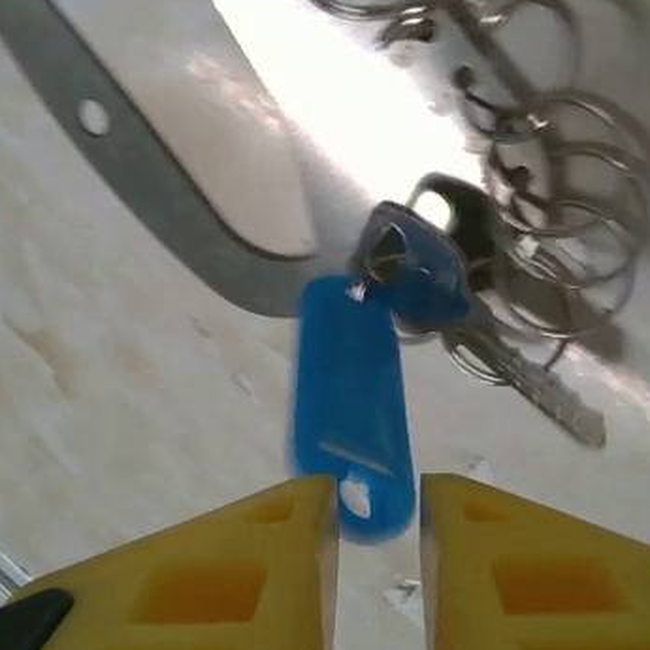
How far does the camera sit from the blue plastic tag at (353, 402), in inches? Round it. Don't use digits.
four inches

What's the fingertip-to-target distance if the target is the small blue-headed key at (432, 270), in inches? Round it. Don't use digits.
two inches

